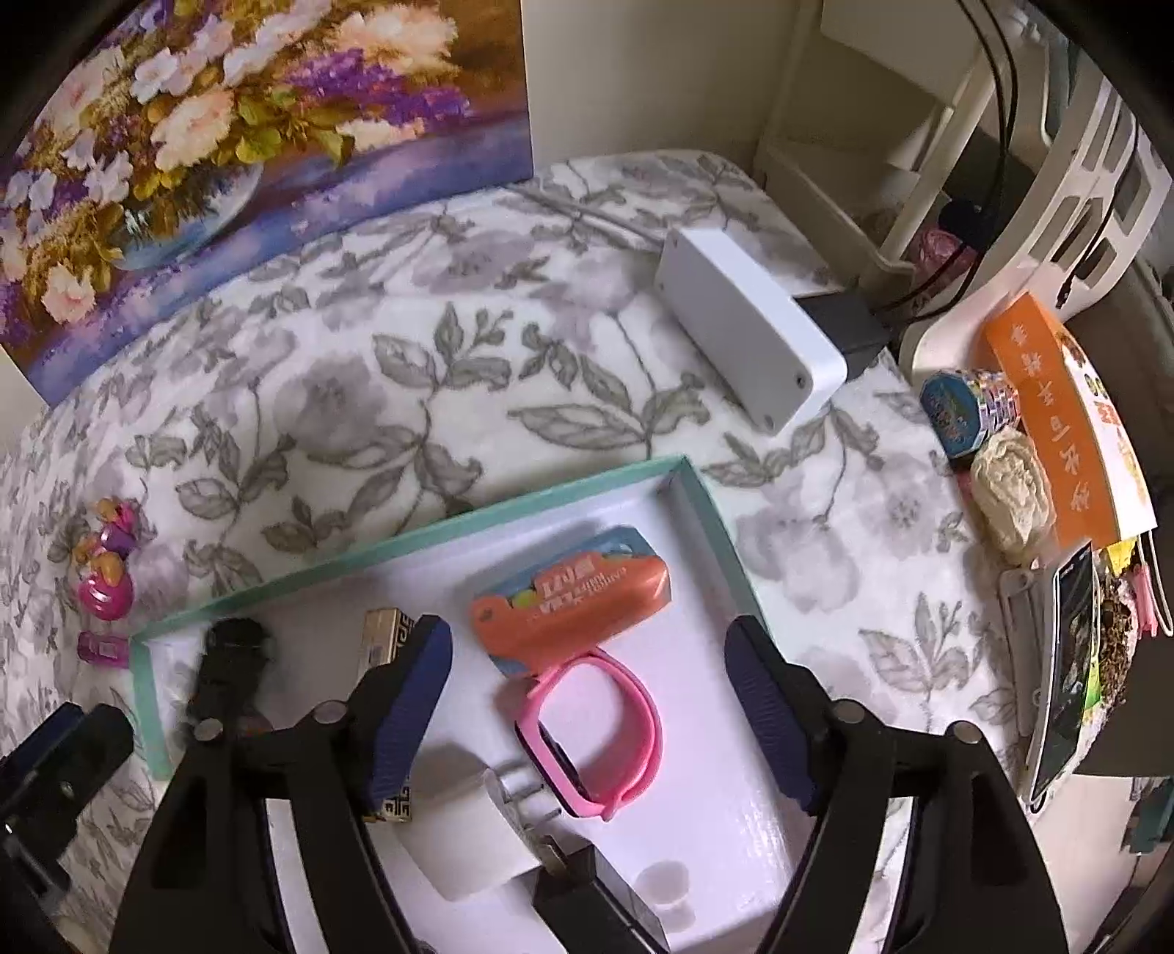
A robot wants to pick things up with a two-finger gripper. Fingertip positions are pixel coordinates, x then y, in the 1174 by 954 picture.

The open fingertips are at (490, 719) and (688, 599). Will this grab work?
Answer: Yes

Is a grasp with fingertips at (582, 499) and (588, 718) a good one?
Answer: No

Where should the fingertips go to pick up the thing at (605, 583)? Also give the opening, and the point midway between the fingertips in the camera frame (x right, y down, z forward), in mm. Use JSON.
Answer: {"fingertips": [[485, 720], [659, 652]], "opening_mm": 71, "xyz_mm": [-5, 69, 159]}

